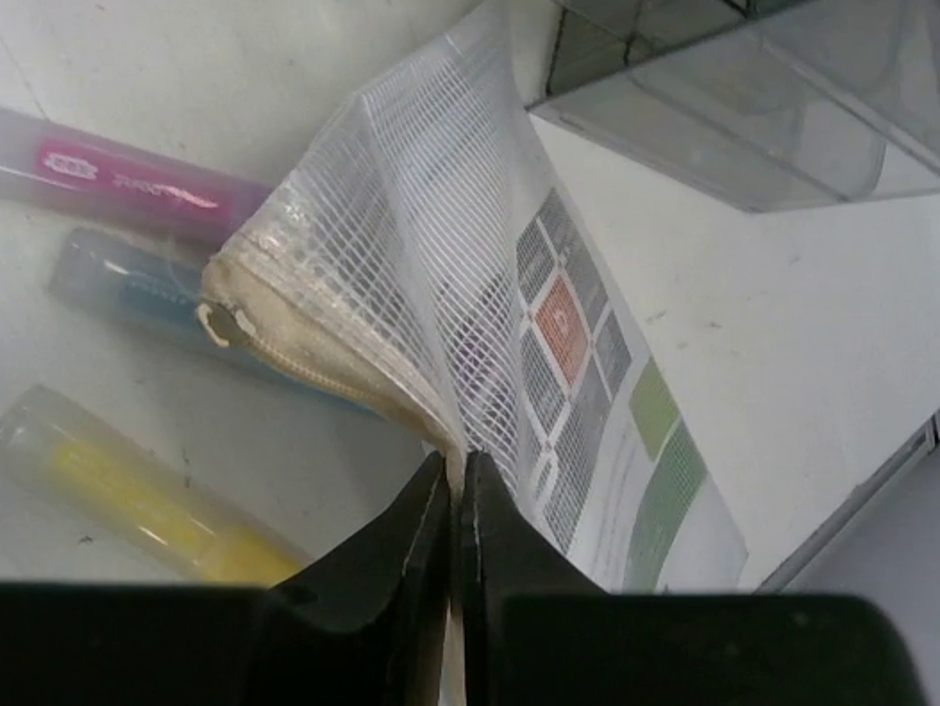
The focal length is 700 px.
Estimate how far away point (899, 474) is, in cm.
54.4
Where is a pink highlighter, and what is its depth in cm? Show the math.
Position in the image: (15, 156)
Edge pixels: (97, 218), (118, 144)
Span in the image = sqrt((118 - 97)**2 + (218 - 144)**2) = 77 px
Actual span ~ 2.4 cm
Depth = focal length * actual span / span in the image = 700 * 2.4 / 77 = 21.8 cm
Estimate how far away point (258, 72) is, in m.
0.238
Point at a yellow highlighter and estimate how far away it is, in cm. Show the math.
Position in the image: (63, 451)
Edge pixels: (124, 535), (167, 467)
Span in the image = sqrt((167 - 124)**2 + (535 - 467)**2) = 80 px
Actual span ~ 2.4 cm
Depth = focal length * actual span / span in the image = 700 * 2.4 / 80 = 21.0 cm
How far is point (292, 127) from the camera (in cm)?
24.6
